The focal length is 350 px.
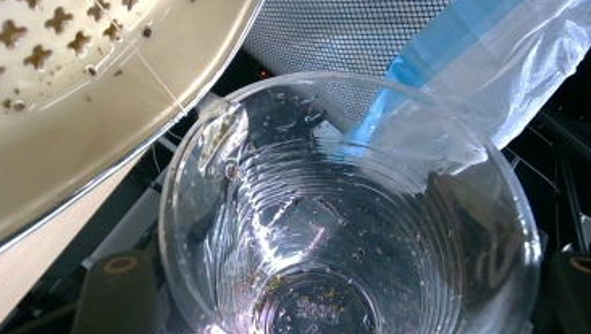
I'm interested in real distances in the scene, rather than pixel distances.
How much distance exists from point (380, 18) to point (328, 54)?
0.05m

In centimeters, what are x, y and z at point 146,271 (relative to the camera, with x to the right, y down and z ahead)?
(-2.9, 2.0, 6.7)

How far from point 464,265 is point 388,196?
0.04 meters

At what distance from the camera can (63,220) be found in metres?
0.41

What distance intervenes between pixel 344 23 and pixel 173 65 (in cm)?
16.7

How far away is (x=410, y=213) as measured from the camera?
135 mm

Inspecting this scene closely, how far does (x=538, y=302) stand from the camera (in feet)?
0.23

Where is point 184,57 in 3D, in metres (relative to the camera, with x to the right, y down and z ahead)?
(-0.040, -0.040, 0.127)

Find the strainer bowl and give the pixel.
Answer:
[78, 84]

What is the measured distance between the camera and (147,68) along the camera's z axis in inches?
4.84

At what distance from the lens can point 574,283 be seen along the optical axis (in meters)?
0.06

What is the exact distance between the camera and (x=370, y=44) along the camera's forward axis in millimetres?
255

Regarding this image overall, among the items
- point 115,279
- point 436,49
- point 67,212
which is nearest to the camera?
point 115,279

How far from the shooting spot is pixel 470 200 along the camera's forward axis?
0.10 m

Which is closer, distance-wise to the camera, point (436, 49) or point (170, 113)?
point (170, 113)

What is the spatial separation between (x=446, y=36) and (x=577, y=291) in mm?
188

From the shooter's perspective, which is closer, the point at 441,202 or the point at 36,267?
the point at 441,202

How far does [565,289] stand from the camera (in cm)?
6.2
